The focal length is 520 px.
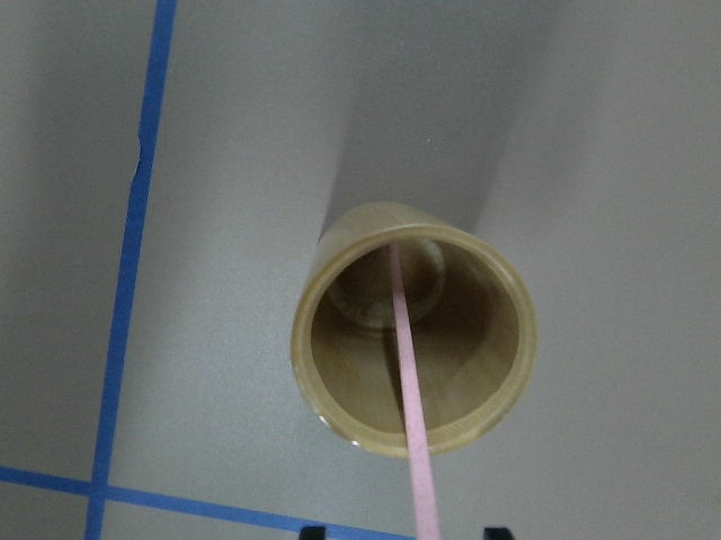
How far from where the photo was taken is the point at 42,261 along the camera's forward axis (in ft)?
0.958

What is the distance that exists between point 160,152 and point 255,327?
111 mm

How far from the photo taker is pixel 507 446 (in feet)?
1.057

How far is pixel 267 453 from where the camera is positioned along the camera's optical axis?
31.8 centimetres

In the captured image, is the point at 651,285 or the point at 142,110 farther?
the point at 651,285

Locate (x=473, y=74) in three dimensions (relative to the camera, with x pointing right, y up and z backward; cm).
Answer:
(6.0, 10.4, -28.0)

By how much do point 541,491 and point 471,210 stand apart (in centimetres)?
18.4

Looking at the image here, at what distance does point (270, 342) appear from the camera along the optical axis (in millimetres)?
305

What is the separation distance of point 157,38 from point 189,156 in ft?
0.204

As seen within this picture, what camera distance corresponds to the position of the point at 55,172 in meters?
0.283

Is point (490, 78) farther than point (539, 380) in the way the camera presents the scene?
No

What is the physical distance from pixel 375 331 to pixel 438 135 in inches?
4.48

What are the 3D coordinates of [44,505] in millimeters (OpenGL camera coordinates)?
(-196, -147, -320)

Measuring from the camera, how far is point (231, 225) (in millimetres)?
291

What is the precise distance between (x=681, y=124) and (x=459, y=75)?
127 millimetres

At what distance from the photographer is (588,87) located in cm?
28.3

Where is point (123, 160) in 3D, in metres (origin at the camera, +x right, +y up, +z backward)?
(-0.130, 0.059, -0.283)

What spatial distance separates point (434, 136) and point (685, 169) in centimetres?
14.4

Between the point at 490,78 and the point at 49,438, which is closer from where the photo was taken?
the point at 490,78

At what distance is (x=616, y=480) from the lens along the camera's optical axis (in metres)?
0.329

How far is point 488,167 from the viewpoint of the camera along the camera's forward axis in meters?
0.289
